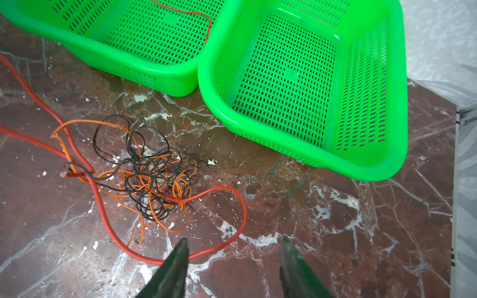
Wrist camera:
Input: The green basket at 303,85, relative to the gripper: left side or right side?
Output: That's right.
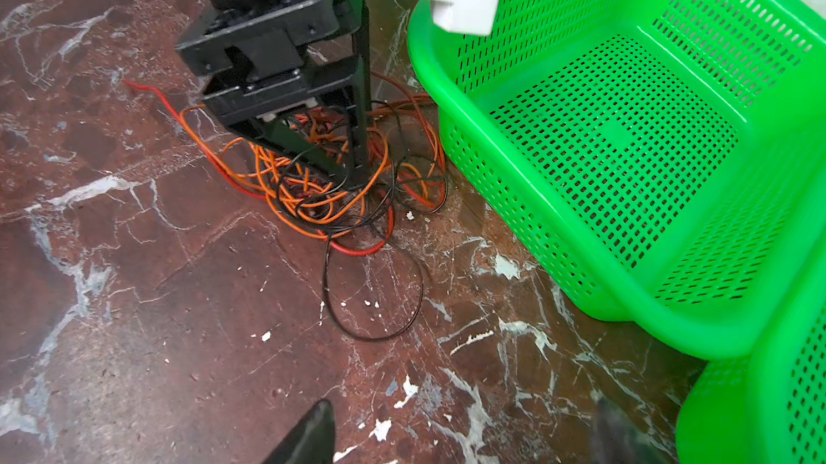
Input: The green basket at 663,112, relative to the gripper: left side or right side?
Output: That's right.
